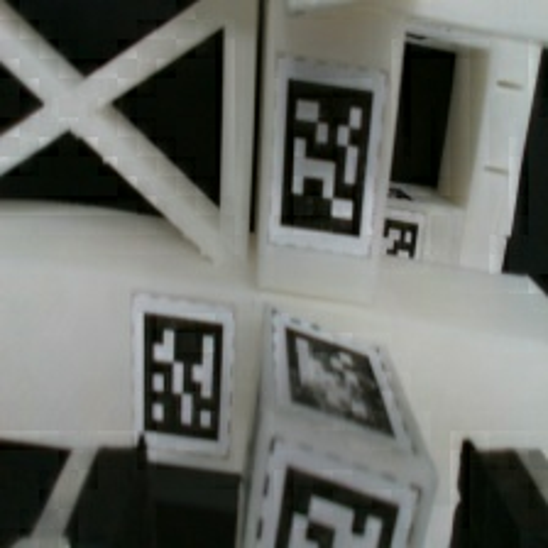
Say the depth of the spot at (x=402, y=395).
About 8.1 centimetres
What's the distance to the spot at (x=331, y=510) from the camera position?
About 6.7 centimetres
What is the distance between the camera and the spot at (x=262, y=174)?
About 9.4 centimetres
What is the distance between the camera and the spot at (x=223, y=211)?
About 10.3 centimetres
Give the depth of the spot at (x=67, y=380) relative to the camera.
About 10.1 centimetres
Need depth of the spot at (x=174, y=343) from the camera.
About 10.0 centimetres
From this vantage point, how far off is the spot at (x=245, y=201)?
About 10.3 centimetres
